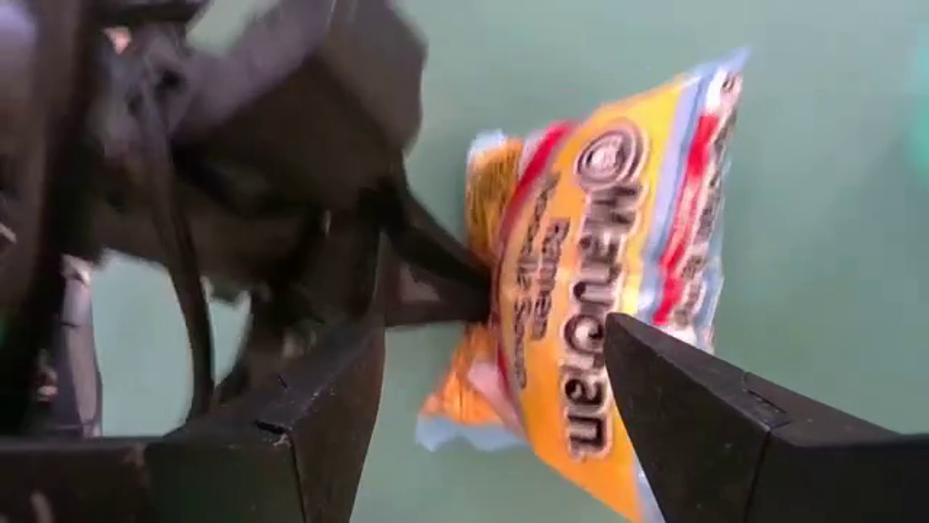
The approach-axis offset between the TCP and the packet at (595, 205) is 4 centimeters.
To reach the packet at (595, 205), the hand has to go right.
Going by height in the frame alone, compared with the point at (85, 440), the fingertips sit higher.
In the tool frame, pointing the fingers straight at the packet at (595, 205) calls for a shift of 3 centimeters right and 2 centimeters up.
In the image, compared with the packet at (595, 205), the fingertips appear lower.
